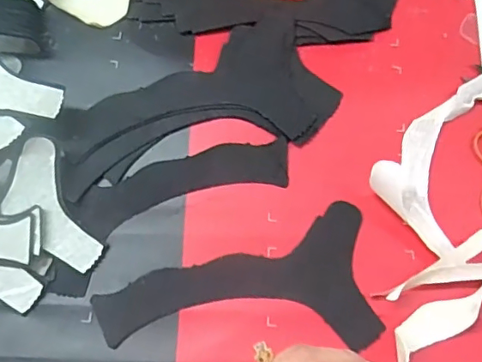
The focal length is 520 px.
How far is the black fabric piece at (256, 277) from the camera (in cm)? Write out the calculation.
Opposite edges: (97, 318), (362, 218)
Actual size ~ 19.3 cm
Apparent size = sqrt((362 - 97)**2 + (318 - 218)**2) = 283 px
Depth = focal length * actual size / apparent size = 520 * 19.3 / 283 = 35.5 cm
